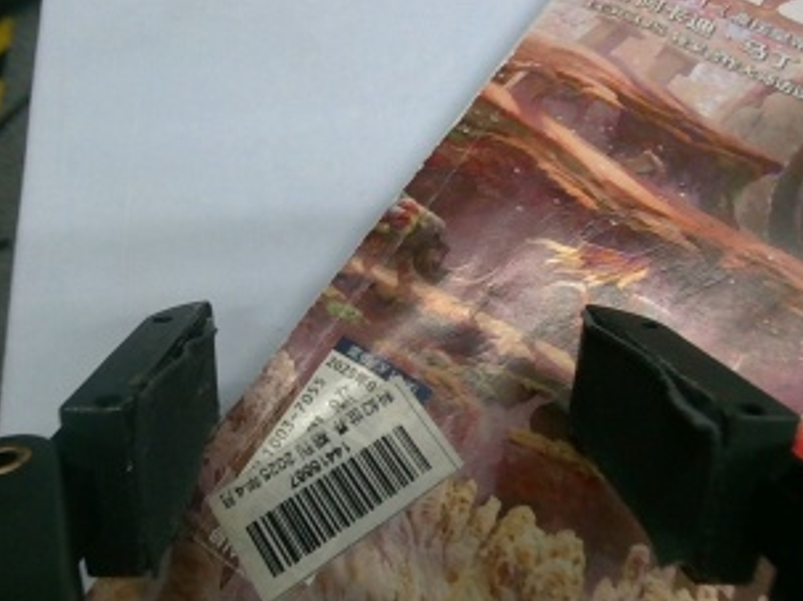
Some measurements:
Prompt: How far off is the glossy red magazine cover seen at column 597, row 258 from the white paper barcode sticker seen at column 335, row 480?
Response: 7.3 centimetres

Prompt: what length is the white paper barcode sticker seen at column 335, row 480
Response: 4.1 centimetres

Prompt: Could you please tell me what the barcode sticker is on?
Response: The barcode sticker is on the illustrated cover.

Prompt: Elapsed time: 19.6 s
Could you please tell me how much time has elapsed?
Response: 19.6 s

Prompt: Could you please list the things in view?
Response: A glossy illustrated magazine cover, a white barcode sticker, a plain white surface and two black gripper jaws are in view.

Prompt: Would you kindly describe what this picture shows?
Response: A robot gripper's black jaws are seen over a colourful illustrated cover with a barcode sticker, lying on a plain white surface.

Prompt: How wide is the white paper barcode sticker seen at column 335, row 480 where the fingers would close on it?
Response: 2.0 centimetres

